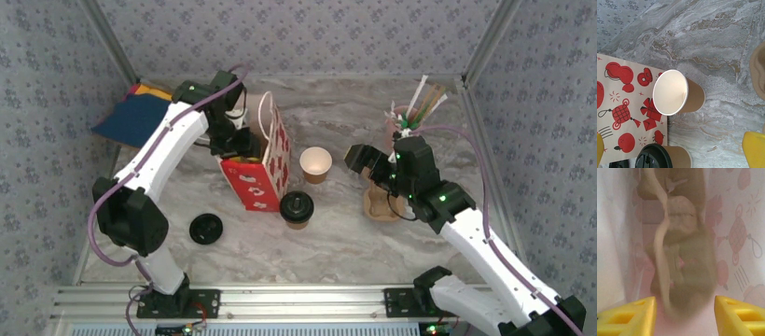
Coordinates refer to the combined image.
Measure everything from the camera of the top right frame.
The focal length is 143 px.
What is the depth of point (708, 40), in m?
0.345
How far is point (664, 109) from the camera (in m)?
0.282
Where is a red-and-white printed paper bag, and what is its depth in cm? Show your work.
Location: (609, 105)
Opposite edges: (611, 56), (611, 162)
Size in pixels = 162 - 56 = 106 px
True size ~ 20.5 cm
Depth = focal length * true size / size in pixels = 143 * 20.5 / 106 = 27.7 cm
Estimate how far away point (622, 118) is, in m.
0.292
